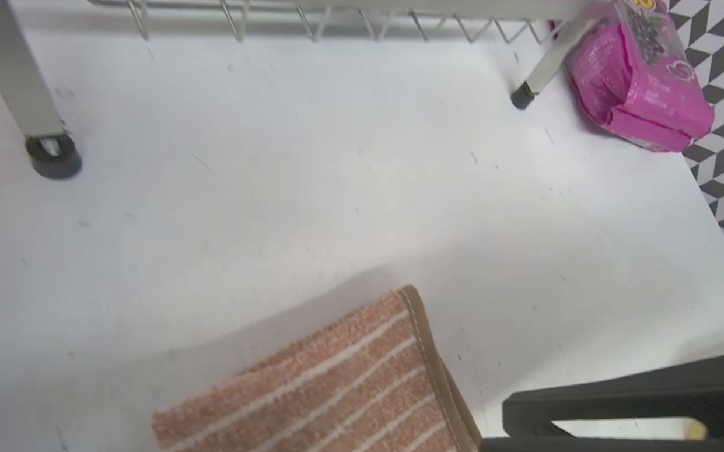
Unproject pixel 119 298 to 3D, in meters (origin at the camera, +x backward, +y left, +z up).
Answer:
(-0.160, 0.100, -0.029)

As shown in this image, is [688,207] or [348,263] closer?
[348,263]

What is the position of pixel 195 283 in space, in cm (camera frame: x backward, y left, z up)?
(-17.5, 7.5, -2.5)

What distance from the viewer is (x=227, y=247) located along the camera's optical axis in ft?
0.617

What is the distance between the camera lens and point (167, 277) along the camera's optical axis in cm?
17.1

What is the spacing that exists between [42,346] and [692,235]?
534 mm

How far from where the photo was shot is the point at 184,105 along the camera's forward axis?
21.0 centimetres

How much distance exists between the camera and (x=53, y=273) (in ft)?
0.506

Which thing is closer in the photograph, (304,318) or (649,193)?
(304,318)

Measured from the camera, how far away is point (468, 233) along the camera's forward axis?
0.857 ft

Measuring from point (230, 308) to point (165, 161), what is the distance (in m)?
0.074

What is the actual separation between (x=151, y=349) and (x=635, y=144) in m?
0.476

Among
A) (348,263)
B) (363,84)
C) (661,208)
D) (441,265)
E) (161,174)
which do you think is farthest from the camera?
(661,208)

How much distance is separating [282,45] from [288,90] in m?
0.032

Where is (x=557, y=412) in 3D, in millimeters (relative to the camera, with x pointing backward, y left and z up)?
(-121, -64, -57)

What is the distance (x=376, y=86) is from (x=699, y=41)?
0.463 meters

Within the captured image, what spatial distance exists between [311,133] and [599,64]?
0.893 feet

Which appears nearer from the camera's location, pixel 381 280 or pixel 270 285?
pixel 270 285

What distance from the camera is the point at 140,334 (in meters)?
0.157

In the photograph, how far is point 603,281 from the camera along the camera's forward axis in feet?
1.005

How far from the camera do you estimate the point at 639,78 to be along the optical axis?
341 mm

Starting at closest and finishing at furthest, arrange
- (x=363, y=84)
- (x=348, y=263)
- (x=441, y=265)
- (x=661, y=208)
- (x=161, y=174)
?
1. (x=161, y=174)
2. (x=348, y=263)
3. (x=441, y=265)
4. (x=363, y=84)
5. (x=661, y=208)

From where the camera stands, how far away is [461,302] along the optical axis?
0.772 feet
